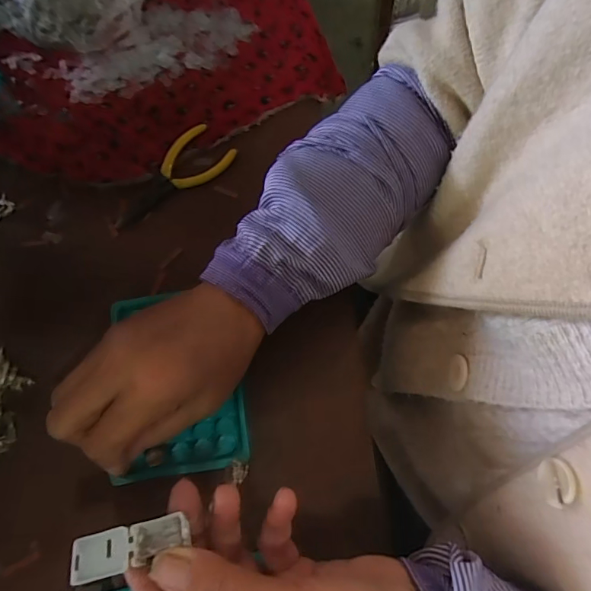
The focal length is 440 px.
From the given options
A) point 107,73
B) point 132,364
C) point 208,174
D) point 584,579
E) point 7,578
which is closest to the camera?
point 584,579

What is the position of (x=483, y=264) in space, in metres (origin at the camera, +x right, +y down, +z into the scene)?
(0.106, -0.017, 0.250)

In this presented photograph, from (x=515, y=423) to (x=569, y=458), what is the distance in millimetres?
45

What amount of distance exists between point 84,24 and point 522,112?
0.460 metres

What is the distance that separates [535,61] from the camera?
0.216 metres

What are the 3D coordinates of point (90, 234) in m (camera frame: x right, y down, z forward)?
(-0.177, -0.052, 0.385)

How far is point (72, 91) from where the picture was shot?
17.70 inches

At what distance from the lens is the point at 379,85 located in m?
0.323

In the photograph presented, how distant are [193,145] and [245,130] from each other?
51mm

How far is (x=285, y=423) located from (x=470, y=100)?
246 mm

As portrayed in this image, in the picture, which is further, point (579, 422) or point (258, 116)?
point (258, 116)

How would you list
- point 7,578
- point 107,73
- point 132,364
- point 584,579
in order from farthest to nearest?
point 107,73
point 7,578
point 132,364
point 584,579

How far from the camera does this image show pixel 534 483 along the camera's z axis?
8.87 inches

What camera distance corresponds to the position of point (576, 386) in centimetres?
21.5

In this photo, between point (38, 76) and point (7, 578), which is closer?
point (7, 578)

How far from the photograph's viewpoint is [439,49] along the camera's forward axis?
28.5 centimetres

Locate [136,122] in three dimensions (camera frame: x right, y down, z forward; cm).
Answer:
(-15.3, -16.6, 42.9)

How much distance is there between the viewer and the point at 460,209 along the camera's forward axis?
309 mm

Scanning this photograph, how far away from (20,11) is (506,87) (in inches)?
20.06

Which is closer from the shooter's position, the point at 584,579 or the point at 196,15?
the point at 584,579

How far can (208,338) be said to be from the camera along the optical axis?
267 mm

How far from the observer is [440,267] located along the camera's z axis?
28.3 cm

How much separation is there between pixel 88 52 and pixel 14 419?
0.378 meters
